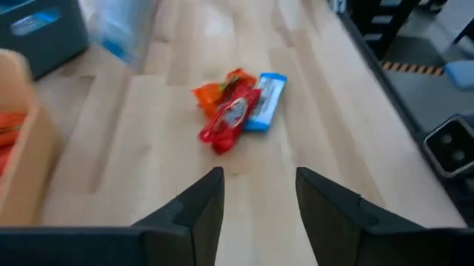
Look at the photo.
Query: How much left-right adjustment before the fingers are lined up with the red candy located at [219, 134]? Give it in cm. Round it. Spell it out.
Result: three centimetres left
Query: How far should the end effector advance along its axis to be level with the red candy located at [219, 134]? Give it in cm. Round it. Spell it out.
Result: twelve centimetres
